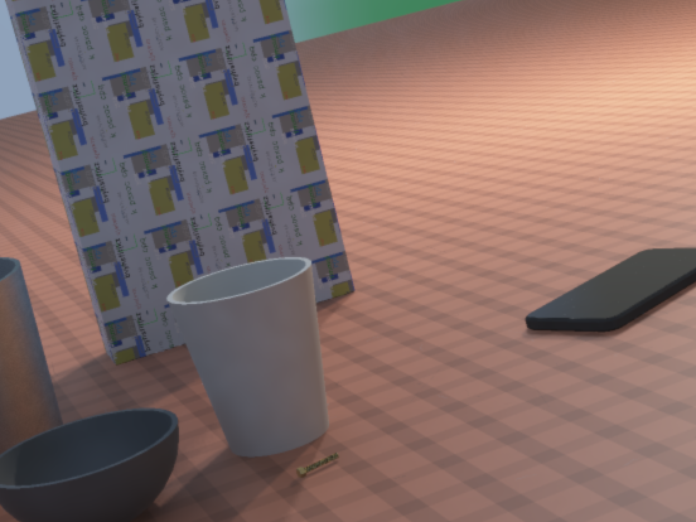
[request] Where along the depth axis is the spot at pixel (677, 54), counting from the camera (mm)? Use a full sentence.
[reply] The distance between the camera and the spot at pixel (677, 54) comes out to 2054 mm.
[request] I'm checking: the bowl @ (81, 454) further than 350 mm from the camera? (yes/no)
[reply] yes
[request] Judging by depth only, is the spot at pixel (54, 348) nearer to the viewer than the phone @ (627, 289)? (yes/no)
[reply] no
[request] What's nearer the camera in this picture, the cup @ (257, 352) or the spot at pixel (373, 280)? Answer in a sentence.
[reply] Measured from the camera, the closer of the cup @ (257, 352) and the spot at pixel (373, 280) is the cup @ (257, 352).
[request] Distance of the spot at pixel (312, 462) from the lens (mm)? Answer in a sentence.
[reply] The z-distance from the camera to the spot at pixel (312, 462) is 712 mm.
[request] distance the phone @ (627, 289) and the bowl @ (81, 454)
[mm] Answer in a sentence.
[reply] The 3D distance between the phone @ (627, 289) and the bowl @ (81, 454) comes to 348 mm.
